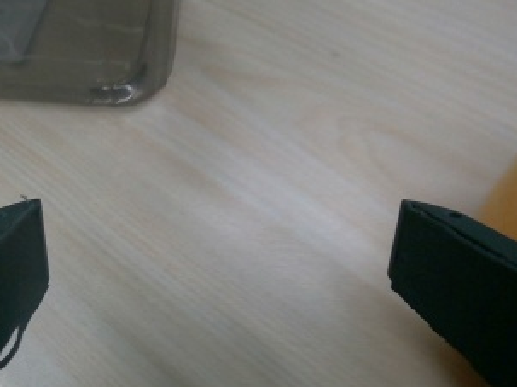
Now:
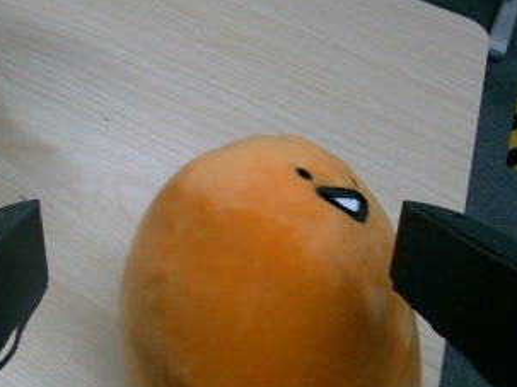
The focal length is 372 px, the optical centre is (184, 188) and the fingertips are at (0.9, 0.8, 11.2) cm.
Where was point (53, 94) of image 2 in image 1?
[265, 20]
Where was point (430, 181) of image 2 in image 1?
out of view
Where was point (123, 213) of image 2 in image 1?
[380, 169]
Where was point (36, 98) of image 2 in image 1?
[245, 22]
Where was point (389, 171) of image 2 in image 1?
out of view
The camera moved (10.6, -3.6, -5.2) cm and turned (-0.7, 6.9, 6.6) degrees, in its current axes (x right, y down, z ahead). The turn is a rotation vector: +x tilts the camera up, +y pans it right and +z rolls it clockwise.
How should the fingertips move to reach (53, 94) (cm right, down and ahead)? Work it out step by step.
Match in image 1: (265, 20)
Lens distortion: small
Without the rotation = (265, 20) rotated by (0.7, -6.9, -6.6) degrees = (200, 12)
Disparity in x = 200 - 53 = 147 px
Pixels from centre = 200 - 184 = 16 px
Depth = (focal length * move right - pixels from centre * move ahead) / disparity = (372 * 10.6 - 16 * (-5.2)) / 147 = (3943.2 - (-83.2)) / 147 = 4026.4 / 147 = 27.4 cm
Right of the camera = (x - centre x) * depth / focal length = (53 - 184) * 27.4 / 372 = -9.6 cm
Down from the camera = (y - centre y) * depth / focal length = (94 - 188) * 27.4 / 372 = -6.9 cm
From the fingertips = (right, down, depth) - fingertips = (-9.6, -6.9, 27.4) - (0.9, 0.8, 11.2) = (-10.5, -7.7, 16.2) cm
Would closing now pinch that exact spot? no
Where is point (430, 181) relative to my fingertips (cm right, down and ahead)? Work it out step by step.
Match in image 1: out of view, so can't triangulate
Depth ≈ 26.3 cm
Right of the camera ≈ 17.6 cm
Down from the camera ≈ -0.5 cm
From the fingertips = (right, down, depth) - fingertips = (17.6, -0.5, 26.3) - (0.9, 0.8, 11.2) = (16.7, -1.3, 15.1) cm
Would closing now pinch that exact spot? no
